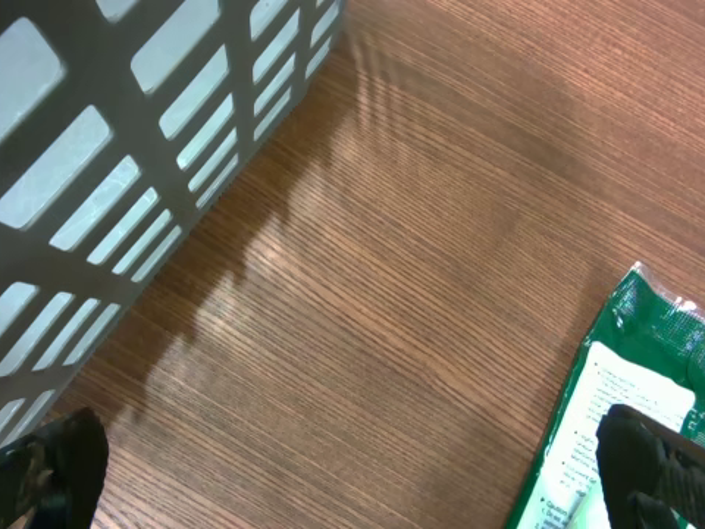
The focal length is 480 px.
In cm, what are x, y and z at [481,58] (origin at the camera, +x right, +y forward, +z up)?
(7.3, 27.0, 11.7)

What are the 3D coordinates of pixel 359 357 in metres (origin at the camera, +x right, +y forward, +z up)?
(0.003, 0.227, -0.044)

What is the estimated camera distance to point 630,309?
23.6 centimetres

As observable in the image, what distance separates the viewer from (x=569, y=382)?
8.92 inches

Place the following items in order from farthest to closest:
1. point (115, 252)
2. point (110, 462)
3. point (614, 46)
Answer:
point (614, 46), point (110, 462), point (115, 252)

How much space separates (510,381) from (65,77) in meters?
0.214

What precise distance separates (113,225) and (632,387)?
0.231 metres

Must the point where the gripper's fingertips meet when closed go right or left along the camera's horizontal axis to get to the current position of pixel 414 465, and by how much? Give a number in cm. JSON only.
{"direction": "right", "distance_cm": 2.9}

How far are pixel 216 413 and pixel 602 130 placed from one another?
25.3 cm

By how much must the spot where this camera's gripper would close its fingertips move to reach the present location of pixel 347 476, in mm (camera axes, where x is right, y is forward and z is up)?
(-2, 119, -62)

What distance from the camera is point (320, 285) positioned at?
0.763ft

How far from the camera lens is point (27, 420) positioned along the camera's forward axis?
0.187 metres

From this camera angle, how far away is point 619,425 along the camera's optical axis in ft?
0.281

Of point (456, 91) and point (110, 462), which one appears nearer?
point (110, 462)

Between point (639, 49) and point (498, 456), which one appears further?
point (639, 49)

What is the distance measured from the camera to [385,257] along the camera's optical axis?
23.9 cm

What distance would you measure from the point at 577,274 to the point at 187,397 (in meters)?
0.202

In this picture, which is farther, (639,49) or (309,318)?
(639,49)

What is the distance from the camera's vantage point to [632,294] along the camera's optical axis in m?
0.237

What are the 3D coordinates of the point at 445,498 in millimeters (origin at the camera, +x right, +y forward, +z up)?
(43, 216, -107)

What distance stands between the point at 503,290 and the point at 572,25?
16.9cm

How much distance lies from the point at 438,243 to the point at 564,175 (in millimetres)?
82

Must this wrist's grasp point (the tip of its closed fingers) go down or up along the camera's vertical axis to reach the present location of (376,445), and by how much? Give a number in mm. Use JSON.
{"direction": "down", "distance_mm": 49}

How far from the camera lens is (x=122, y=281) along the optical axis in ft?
0.595

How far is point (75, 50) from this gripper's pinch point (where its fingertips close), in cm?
8.6

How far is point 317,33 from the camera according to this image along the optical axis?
185mm

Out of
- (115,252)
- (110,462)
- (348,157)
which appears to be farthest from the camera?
(348,157)
